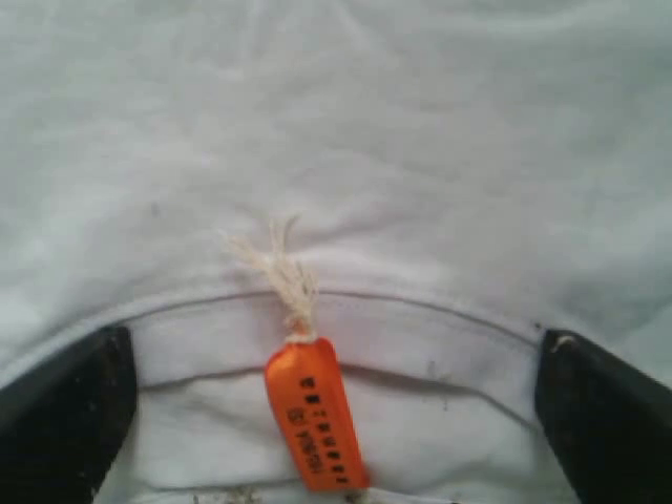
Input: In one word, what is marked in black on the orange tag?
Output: Text
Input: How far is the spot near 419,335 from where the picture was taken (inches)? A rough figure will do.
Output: Approx. 5 inches
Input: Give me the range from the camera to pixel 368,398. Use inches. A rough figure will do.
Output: Approx. 5 inches
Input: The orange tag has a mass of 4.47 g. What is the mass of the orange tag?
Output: 4.47 g
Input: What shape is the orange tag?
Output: It is a narrow, elongated shape with rounded corners at the top.
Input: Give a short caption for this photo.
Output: Orange tag on white fabric
